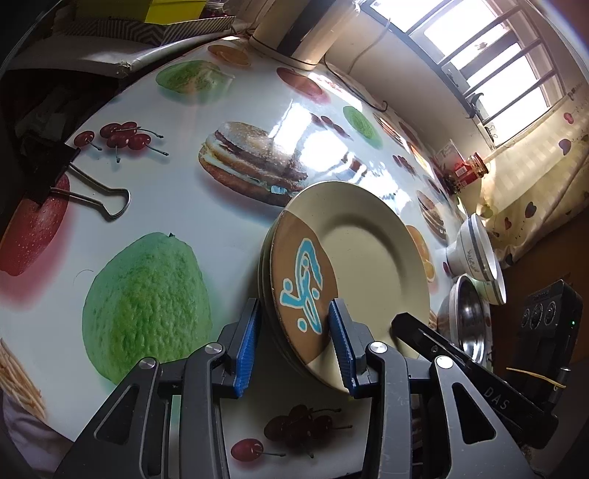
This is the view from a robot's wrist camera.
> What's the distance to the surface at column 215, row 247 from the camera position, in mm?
Somewhere near 131 millimetres.
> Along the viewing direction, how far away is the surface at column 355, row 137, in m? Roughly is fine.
Around 0.29 metres.
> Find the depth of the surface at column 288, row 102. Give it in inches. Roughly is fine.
Estimated at 9 inches.
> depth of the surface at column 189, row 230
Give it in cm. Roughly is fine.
Estimated at 13 centimetres.
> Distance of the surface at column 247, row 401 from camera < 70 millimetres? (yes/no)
no
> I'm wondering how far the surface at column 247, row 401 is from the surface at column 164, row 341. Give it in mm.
Straight line: 56 millimetres.
